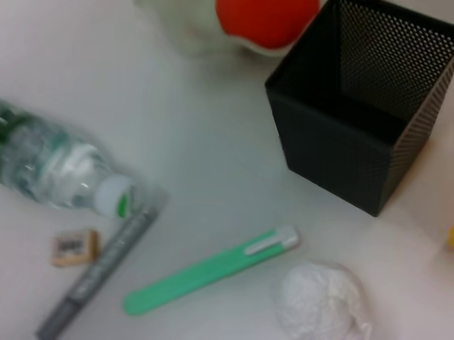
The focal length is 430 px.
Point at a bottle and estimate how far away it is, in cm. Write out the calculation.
Location: (55, 169)
Endpoints: (45, 203), (77, 137)
Span in pixels = sqrt((77 - 45)**2 + (203 - 137)**2) = 73 px
True span ~ 5.2 cm
Distance from the camera = focal length * true span / span in pixels = 430 * 5.2 / 73 = 30.6 cm
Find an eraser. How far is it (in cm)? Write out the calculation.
Location: (74, 248)
Endpoints: (52, 250), (98, 245)
Span in pixels = sqrt((98 - 52)**2 + (250 - 245)**2) = 46 px
True span ~ 3.3 cm
Distance from the camera = focal length * true span / span in pixels = 430 * 3.3 / 46 = 30.8 cm
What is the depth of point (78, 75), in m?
0.400
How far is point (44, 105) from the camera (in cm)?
39.4
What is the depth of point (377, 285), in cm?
26.8
